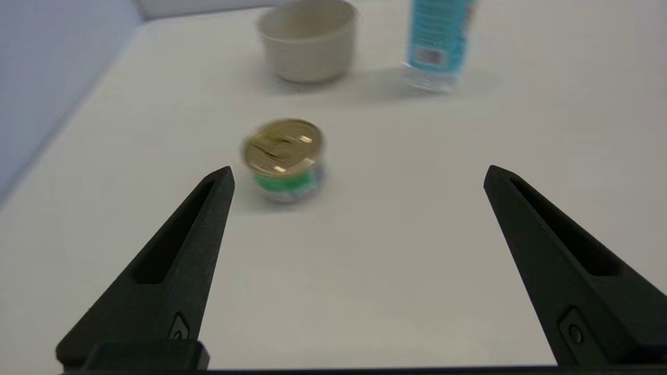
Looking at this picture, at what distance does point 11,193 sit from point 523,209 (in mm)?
438

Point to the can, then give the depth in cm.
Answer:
(284,158), 27.0 cm

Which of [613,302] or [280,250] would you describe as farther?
[280,250]

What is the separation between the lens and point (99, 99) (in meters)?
0.42

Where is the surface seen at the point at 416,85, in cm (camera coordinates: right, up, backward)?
(8.7, 11.9, -37.6)

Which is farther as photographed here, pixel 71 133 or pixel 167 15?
pixel 167 15

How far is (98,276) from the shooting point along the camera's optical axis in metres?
0.26

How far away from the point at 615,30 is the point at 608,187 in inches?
10.71

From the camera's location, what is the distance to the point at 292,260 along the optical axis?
25.1cm

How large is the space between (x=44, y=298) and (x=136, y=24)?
1.567 feet

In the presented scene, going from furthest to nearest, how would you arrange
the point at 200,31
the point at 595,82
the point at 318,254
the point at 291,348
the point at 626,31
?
the point at 200,31 > the point at 626,31 > the point at 595,82 > the point at 318,254 > the point at 291,348

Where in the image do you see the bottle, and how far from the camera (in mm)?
[437,49], 329 mm

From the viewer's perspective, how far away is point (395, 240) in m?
0.25

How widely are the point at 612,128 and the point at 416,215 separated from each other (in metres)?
0.21

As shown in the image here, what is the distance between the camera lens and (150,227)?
0.28m

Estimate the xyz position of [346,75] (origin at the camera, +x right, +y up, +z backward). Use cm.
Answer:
(0.9, 14.0, -40.3)

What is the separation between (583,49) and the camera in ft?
1.29

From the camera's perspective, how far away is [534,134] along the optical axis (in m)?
0.31

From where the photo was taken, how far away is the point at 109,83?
1.458ft
